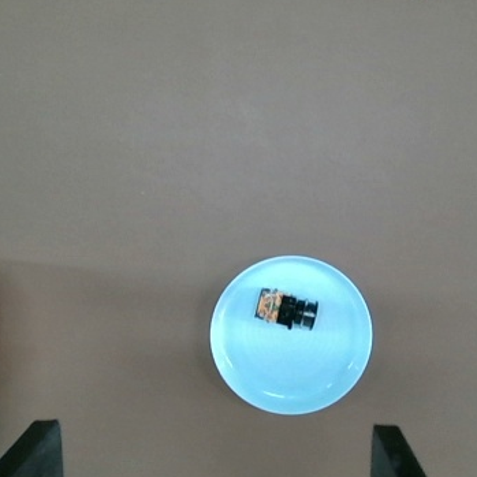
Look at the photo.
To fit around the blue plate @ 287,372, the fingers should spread 18.5 cm.
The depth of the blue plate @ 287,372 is 62.4 cm.
